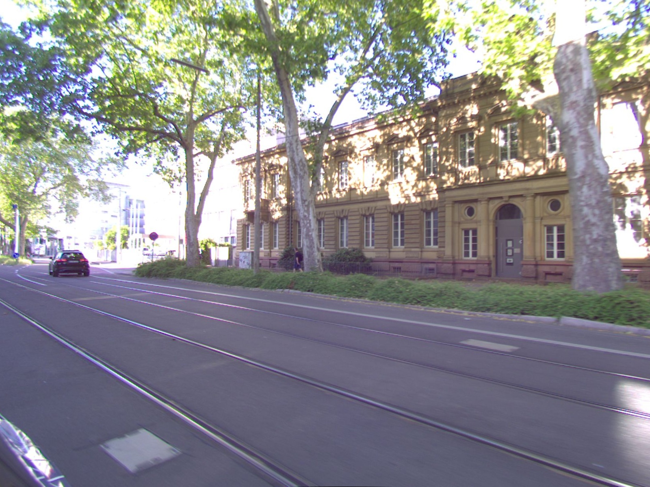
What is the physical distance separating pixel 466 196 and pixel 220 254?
2789 cm

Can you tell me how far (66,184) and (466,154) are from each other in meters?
64.4

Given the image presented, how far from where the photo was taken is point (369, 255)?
28.3 m

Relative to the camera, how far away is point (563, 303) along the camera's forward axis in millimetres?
8976

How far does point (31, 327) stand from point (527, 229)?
1961 centimetres

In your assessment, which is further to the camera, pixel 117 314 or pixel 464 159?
pixel 464 159

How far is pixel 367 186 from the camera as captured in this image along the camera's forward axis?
28404 mm

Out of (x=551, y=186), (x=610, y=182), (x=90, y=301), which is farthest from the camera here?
(x=551, y=186)

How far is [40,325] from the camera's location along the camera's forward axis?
26.3 ft

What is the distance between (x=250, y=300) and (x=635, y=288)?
405 inches

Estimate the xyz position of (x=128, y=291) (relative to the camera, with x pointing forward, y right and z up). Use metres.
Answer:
(15.51, -7.31, -1.76)

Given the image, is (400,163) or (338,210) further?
(338,210)

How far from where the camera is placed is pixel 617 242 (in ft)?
28.9

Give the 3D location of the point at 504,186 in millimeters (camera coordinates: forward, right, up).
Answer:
(20472, 9291, 2879)

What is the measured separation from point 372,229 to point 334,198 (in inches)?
209

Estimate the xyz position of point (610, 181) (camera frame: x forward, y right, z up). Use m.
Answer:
(8.94, 6.52, 1.38)

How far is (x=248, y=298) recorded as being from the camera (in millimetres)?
13760

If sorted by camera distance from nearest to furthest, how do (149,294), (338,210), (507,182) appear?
1. (149,294)
2. (507,182)
3. (338,210)

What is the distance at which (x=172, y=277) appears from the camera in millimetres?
23856

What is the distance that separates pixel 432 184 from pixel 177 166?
71.1ft

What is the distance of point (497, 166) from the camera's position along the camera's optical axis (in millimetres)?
20928

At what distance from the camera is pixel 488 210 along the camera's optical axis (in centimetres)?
2121

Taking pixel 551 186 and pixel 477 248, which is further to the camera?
pixel 477 248
